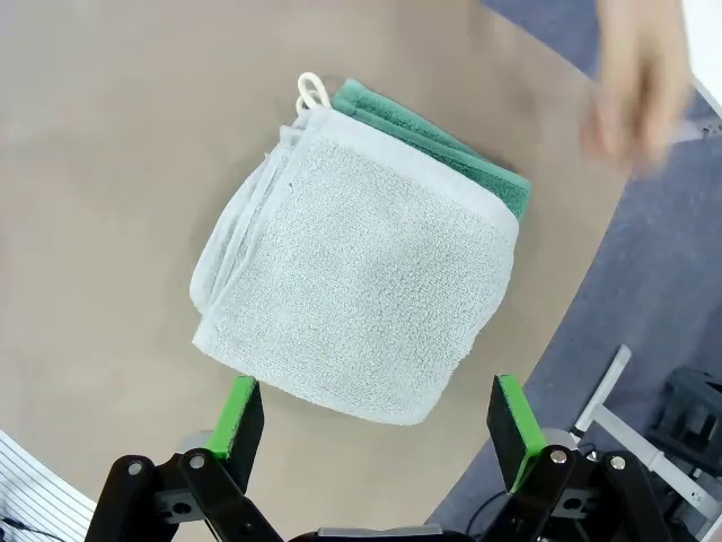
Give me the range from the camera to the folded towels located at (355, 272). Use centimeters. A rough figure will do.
25 centimeters.

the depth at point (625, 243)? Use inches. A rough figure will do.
46 inches.

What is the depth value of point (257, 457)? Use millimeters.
329 millimeters.

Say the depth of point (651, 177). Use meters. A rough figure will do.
1.16 meters.

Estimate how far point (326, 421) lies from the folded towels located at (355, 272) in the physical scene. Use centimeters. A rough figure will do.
15 centimeters.

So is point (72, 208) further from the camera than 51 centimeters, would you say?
No.

